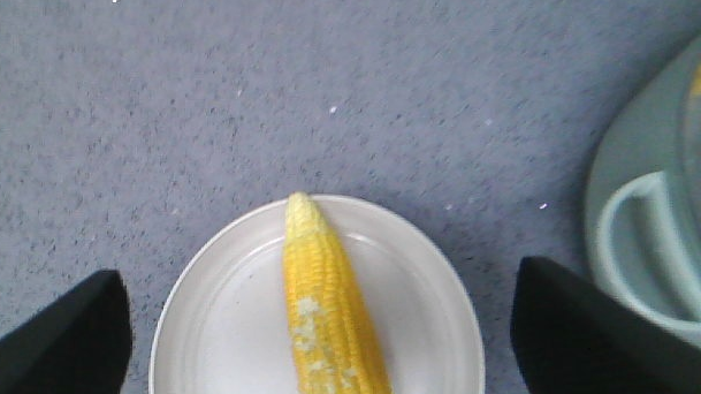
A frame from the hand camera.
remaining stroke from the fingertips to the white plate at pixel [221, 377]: 176 mm
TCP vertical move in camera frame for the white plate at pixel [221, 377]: down
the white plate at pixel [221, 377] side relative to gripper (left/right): left
